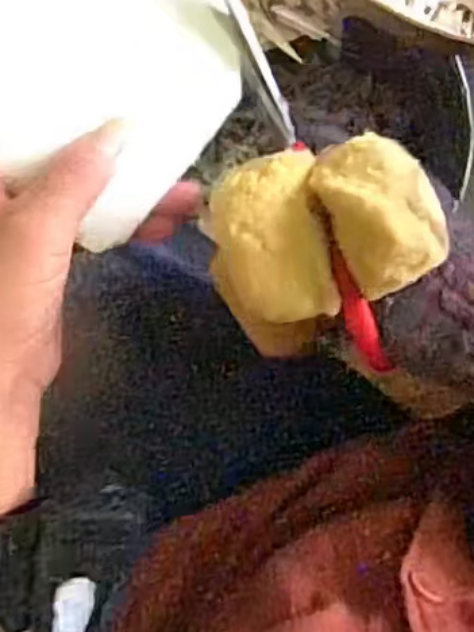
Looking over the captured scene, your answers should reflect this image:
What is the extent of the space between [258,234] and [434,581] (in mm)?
140

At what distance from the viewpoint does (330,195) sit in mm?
267

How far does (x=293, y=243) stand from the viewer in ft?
0.90

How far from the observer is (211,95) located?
1.045 ft

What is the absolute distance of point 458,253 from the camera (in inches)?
11.58

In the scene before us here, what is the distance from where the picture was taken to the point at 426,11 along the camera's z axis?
0.39 meters

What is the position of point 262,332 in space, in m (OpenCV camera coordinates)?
(0.012, 0.006, 0.364)

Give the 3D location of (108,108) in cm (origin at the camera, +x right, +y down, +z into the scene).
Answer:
(-5.1, -8.4, 31.7)

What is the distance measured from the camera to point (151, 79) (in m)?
0.32

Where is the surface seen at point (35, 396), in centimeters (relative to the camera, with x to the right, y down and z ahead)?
(-7.3, 2.7, 31.8)

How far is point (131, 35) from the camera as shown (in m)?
0.31

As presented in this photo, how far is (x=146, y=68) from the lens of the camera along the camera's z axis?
31.5cm

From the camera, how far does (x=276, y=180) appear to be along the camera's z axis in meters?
0.27
